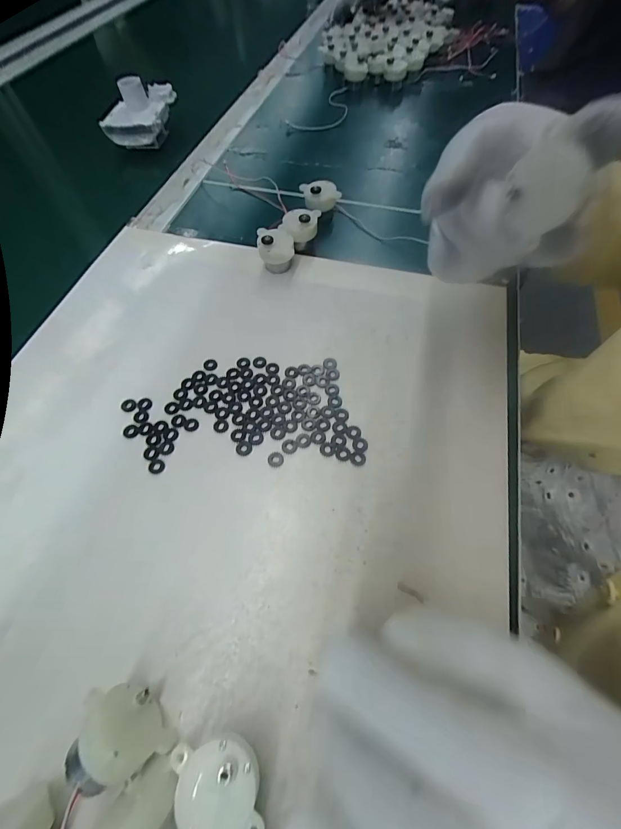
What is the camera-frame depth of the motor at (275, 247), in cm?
30.3
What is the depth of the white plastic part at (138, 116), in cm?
41.1
